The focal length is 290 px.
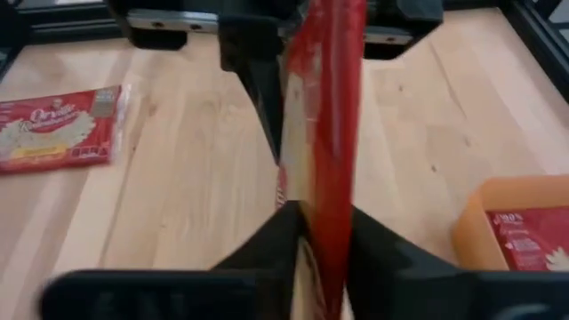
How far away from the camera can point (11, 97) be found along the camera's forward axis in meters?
0.383

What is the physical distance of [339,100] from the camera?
7.2 cm

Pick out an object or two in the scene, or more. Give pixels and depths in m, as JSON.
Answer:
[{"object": "bag", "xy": [322, 133], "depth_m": 0.077}]

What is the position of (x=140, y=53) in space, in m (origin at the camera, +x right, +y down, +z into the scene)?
(-0.210, -0.156, 0.412)

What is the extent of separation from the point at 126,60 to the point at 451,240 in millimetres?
459

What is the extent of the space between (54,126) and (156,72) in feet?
0.446

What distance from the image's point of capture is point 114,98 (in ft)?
1.137

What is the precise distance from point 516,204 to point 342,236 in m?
0.209

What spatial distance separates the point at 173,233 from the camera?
10.69 inches

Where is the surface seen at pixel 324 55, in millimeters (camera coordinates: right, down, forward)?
(10, -28, 75)

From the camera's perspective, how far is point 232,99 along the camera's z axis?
1.162 feet

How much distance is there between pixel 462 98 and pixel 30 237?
48.2 centimetres

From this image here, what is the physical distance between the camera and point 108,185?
0.303m

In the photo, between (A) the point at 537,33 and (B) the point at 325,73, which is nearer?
(B) the point at 325,73

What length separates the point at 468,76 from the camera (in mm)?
348

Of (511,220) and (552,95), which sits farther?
(552,95)

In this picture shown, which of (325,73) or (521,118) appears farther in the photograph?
(521,118)

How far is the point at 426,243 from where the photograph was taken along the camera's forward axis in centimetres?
25.2
